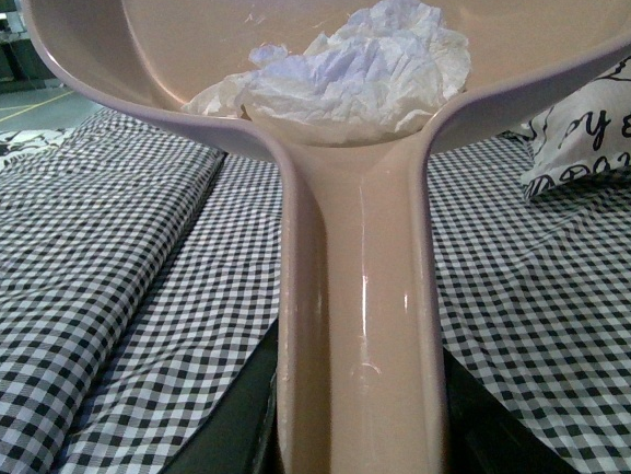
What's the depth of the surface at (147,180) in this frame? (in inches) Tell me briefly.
Looks like 33.4 in.

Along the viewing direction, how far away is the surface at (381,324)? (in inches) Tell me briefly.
Depth: 3.3 in.

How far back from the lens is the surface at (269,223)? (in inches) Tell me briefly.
Looks like 32.3 in.

